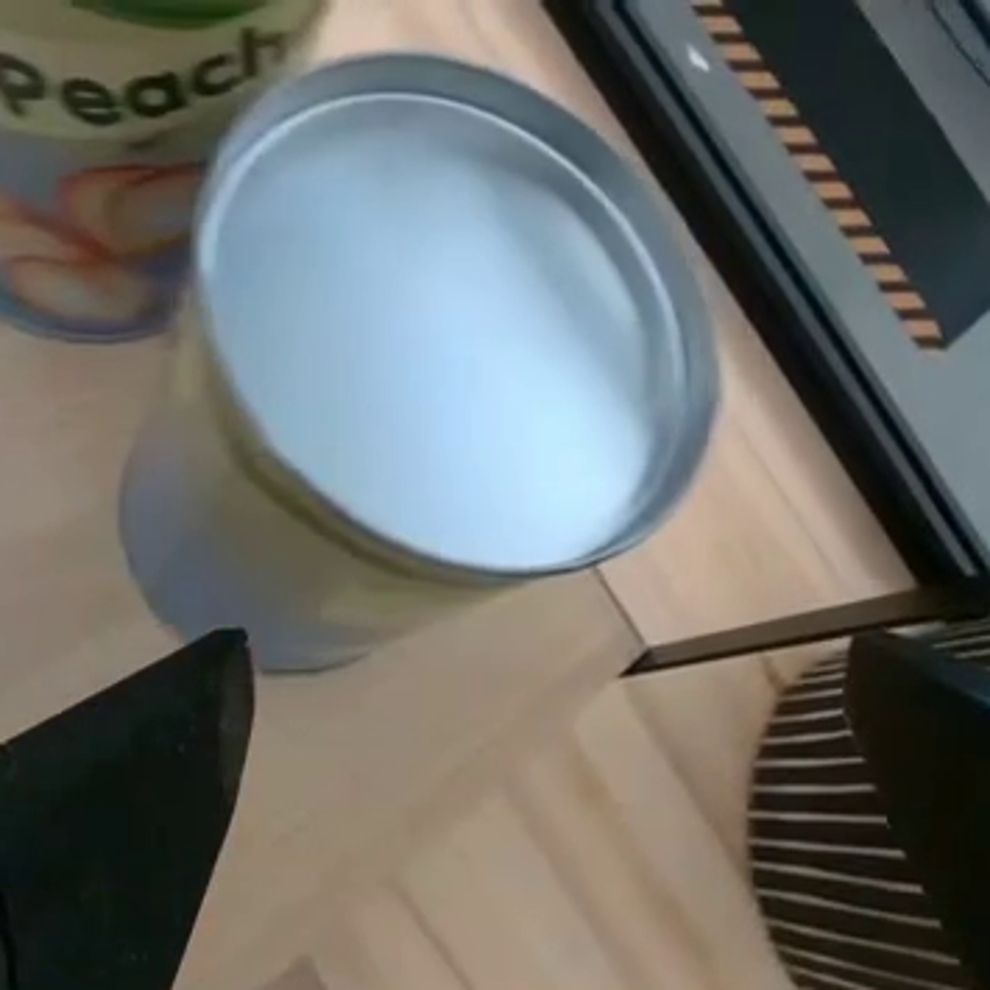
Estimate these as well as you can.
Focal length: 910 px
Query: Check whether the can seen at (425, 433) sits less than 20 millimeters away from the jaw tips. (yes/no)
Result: no
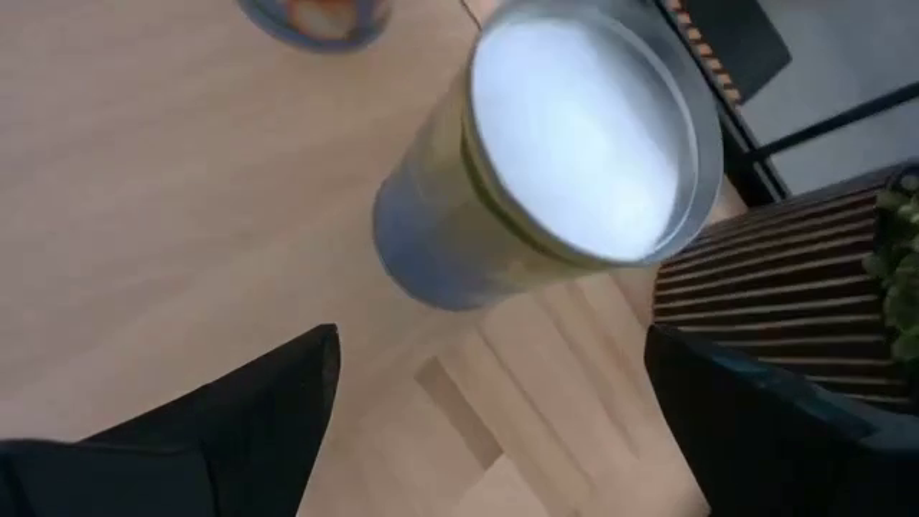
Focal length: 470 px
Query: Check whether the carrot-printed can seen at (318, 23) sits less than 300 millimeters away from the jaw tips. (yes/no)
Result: yes
